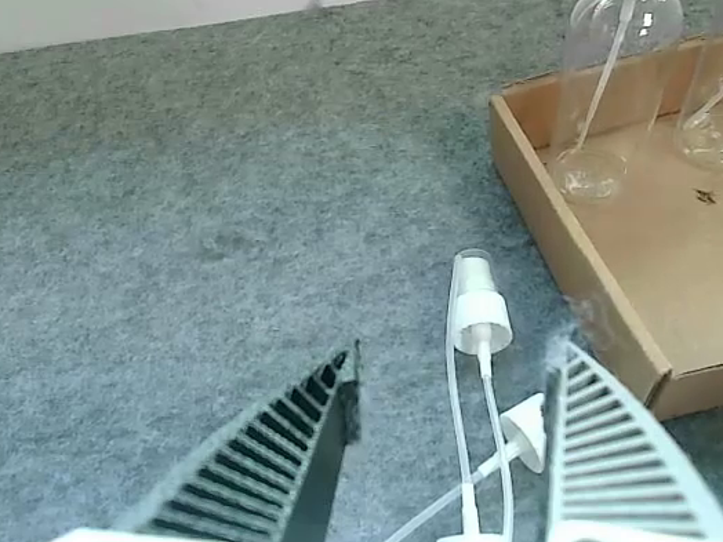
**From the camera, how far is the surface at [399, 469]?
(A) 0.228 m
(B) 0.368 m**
(A) 0.228 m

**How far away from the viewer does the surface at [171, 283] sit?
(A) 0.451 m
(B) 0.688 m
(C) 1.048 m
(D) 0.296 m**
(D) 0.296 m

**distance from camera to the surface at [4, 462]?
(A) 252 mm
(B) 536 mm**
(A) 252 mm

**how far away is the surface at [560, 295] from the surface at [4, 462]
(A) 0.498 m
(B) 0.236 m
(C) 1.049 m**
(B) 0.236 m

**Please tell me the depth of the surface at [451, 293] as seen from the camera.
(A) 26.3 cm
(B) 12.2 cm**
(A) 26.3 cm

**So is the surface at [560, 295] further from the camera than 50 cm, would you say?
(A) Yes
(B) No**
(B) No

